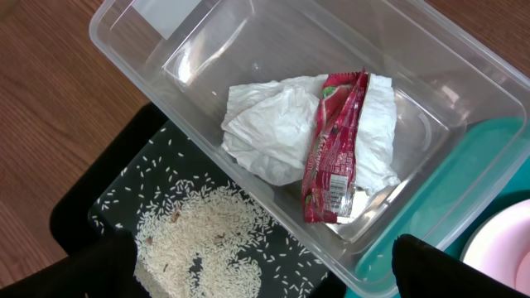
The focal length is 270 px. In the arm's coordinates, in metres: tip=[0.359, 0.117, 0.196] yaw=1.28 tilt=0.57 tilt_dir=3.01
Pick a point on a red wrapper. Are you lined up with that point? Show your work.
Red wrapper: pixel (328, 185)
Spot straight below the gripper: (278, 210)
Gap right in the picture ≈ 0.043 m
Gap up in the picture ≈ 0.017 m
Picture right, in the arm's axes = (cos(yaw), sin(yaw)) = (cos(1.28), sin(1.28)) = (0.287, 0.958)
Picture up, in the arm's axes = (-sin(yaw), cos(yaw)) = (-0.958, 0.287)
Move = gap right × picture right + gap up × picture up = 0.043 × (0.287, 0.958) + 0.017 × (-0.958, 0.287) = (-0.004, 0.046) m
New position = tip + move = (0.359, 0.117) + (-0.004, 0.046) = (0.355, 0.163) m
Distance to move = √((-0.004)² + 0.046²) = 0.046 m
Lined up (within 0.02 m)? 0.046 ≥ 0.02, so no
